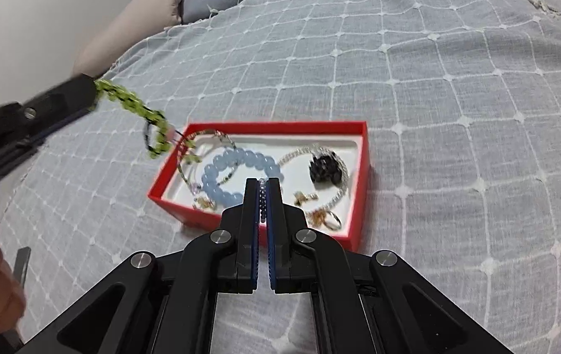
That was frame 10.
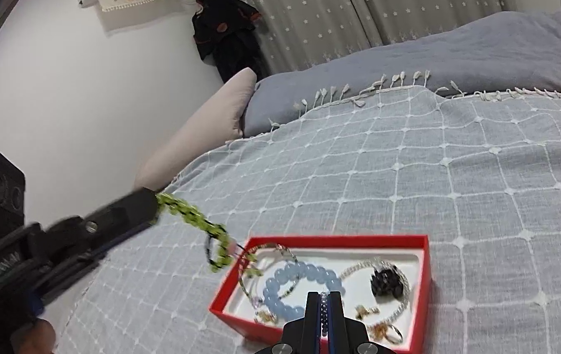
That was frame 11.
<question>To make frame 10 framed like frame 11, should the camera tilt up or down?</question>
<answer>up</answer>
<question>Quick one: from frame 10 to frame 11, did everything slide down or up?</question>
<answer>down</answer>
